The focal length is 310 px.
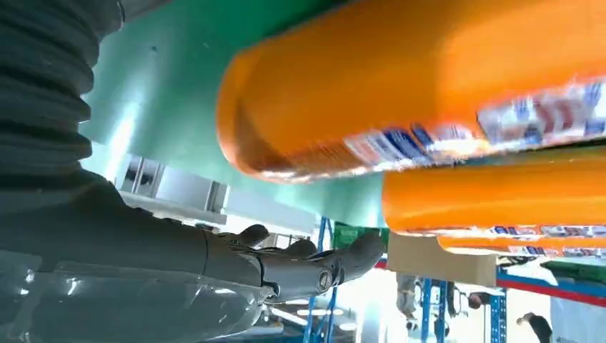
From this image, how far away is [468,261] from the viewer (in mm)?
679
